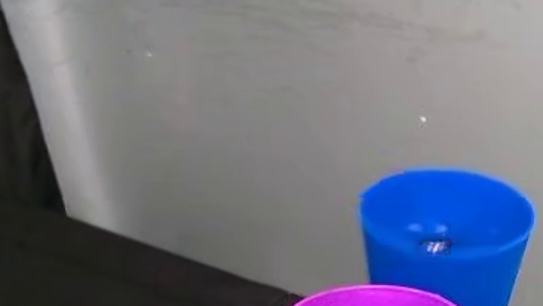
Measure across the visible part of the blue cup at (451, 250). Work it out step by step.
Real span ≈ 5.6 cm
Edge pixels: (362, 222), (518, 271)
Span in pixels = sqrt((518 - 362)^2 + (271 - 222)^2) = 164 px
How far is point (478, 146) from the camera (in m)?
0.65
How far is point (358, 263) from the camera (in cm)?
80.5
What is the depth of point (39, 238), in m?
0.52
